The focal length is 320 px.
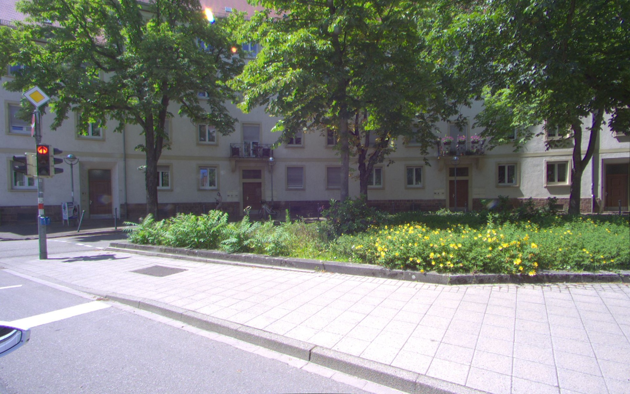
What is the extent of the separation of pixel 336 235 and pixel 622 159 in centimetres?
2341

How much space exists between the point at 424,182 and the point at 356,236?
60.0 feet

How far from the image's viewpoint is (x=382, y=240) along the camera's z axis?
20.0 feet

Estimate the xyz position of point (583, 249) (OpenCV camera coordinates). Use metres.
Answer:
(4.27, 0.70, 5.12)

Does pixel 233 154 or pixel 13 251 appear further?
pixel 233 154

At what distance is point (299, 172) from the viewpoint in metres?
24.2

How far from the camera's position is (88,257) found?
8.79m

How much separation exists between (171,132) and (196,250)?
52.7 ft

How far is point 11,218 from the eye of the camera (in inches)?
700

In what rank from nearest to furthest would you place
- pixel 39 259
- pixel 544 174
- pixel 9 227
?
pixel 39 259
pixel 9 227
pixel 544 174

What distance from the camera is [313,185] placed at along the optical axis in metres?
24.2

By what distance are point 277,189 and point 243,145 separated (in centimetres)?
391

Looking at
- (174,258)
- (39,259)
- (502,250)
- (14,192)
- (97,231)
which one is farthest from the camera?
(14,192)

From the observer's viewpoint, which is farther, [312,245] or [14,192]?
[14,192]

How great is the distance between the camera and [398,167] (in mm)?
24255

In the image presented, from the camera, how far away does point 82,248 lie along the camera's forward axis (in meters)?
10.4

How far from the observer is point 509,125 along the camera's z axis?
64.9 ft

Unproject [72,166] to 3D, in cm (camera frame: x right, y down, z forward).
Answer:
(-1449, -206, 1918)

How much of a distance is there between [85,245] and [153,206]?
7.24m

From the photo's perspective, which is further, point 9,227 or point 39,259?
point 9,227

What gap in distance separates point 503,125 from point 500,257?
51.2 feet

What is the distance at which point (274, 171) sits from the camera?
2370 centimetres

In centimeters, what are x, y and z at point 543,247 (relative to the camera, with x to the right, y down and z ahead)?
(363, 69, 514)
